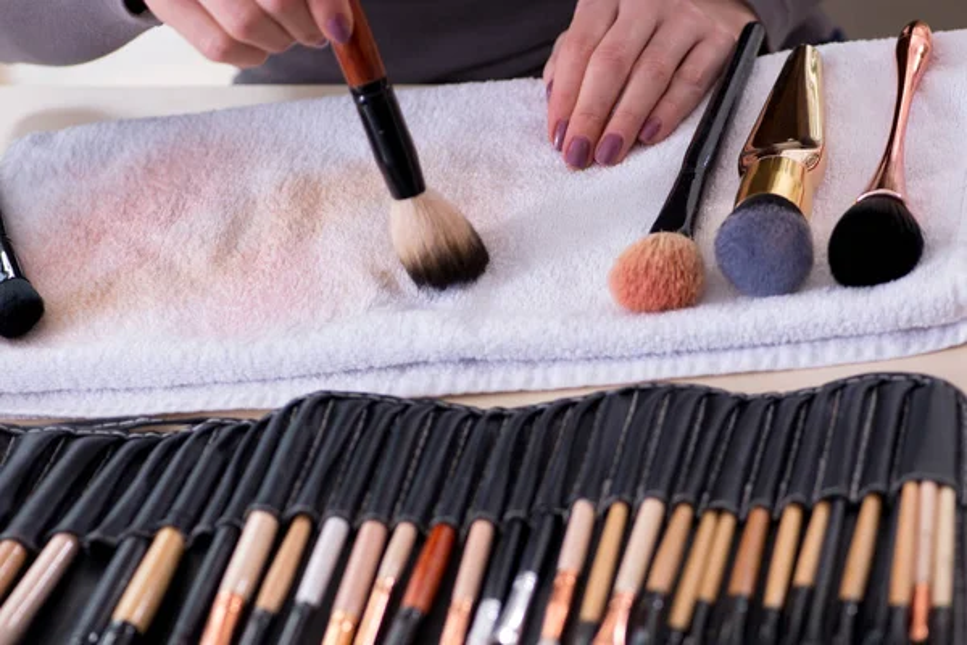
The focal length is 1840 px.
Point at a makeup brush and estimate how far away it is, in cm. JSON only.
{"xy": [674, 226], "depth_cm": 91.8}
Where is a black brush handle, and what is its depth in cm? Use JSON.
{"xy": [709, 136], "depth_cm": 97.9}
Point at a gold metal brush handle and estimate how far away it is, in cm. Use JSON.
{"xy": [904, 97], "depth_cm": 97.7}
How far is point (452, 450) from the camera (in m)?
0.83
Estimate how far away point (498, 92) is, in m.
1.09
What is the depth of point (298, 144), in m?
1.07
